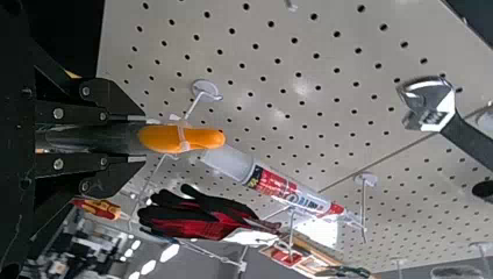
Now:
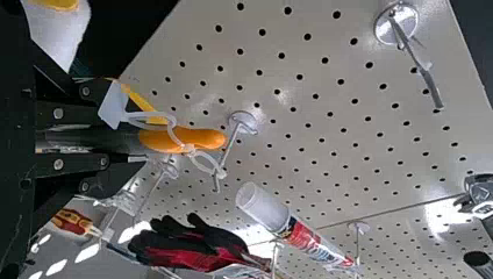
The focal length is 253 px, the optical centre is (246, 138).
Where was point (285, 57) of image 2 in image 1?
[212, 15]
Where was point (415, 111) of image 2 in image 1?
[361, 34]
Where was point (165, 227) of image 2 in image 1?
[165, 200]
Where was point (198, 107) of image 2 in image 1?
[165, 85]
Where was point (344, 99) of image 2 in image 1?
[284, 41]
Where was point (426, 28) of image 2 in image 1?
out of view
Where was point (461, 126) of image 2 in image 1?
[420, 38]
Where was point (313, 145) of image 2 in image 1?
[278, 99]
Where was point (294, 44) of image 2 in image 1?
[214, 0]
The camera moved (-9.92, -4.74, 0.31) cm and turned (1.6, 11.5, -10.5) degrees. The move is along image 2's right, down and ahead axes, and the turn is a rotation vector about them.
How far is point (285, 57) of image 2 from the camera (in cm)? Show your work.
Same point in image 1: (212, 15)
Lens distortion: small
With the camera's turn undone = (212, 15) rotated by (-1.6, -11.5, 10.5) degrees = (183, 10)
Disparity in x = 183 − 285 = -102 px
Pixels from centre = 183 − 246 = -63 px
Depth = (focal length × move right − pixels from centre × move ahead) / disparity = (253 × (-9.92) − (-63) × 0.31) / (-102) = (-2509.76 − (-19.53)) / (-102) = -2490.23 / (-102) = 24.4 cm
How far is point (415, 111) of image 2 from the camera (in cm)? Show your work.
Same point in image 1: (361, 34)
Lens distortion: small
With the camera's turn undone = (361, 34) rotated by (-1.6, -11.5, 10.5) degrees = (318, 66)
Disparity in x = 318 − 415 = -97 px
Pixels from centre = 318 − 246 = 72 px
Depth = (focal length × move right − pixels from centre × move ahead) / disparity = (253 × (-9.92) − 72 × 0.31) / (-97) = (-2509.76 − 22.32) / (-97) = -2532.08 / (-97) = 26.1 cm
